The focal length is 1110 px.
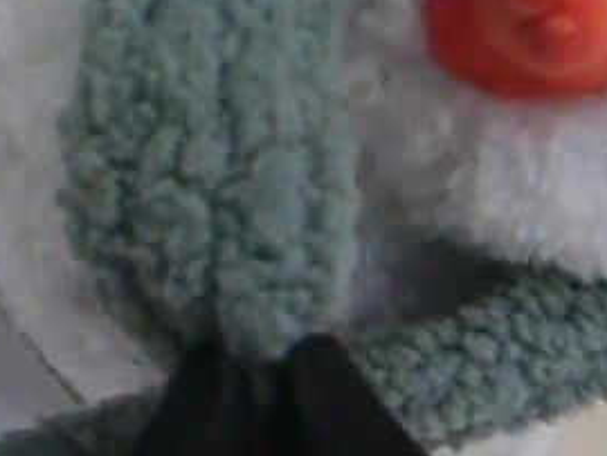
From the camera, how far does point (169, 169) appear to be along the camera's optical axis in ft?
0.411

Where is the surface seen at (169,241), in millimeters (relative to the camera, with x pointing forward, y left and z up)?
(123, 15, -2)

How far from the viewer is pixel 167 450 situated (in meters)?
0.091

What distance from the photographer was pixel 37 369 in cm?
26.0

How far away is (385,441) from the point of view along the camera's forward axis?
0.093 m

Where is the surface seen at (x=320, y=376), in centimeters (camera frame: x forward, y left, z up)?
(10.5, -0.2, -1.4)

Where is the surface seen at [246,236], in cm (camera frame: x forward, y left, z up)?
(12.3, 0.6, -0.1)

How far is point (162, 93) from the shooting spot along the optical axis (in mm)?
127

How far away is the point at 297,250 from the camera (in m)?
0.123

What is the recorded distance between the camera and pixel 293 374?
10.7cm

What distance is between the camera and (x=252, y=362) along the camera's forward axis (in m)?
0.120

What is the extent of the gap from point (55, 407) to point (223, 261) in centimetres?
15.1

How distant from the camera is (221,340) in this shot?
0.123 m
